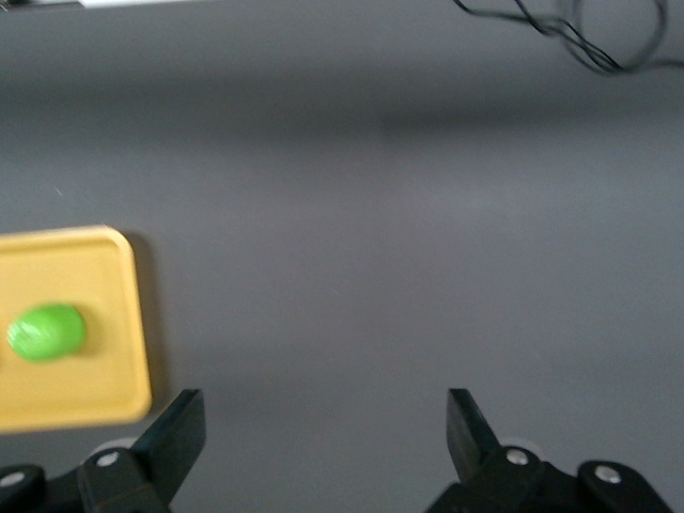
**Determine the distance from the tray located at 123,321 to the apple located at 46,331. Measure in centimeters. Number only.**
9.0

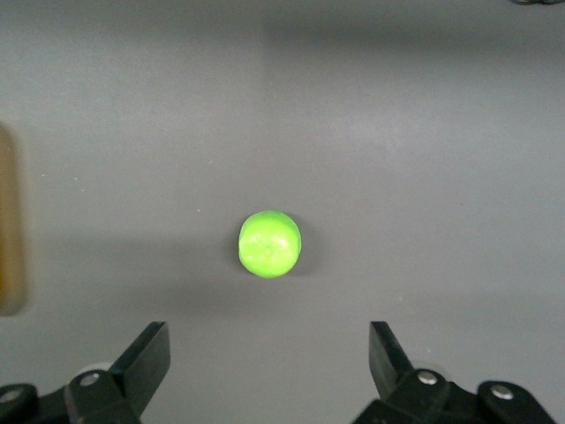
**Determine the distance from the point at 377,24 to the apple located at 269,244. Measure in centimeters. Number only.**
29.1

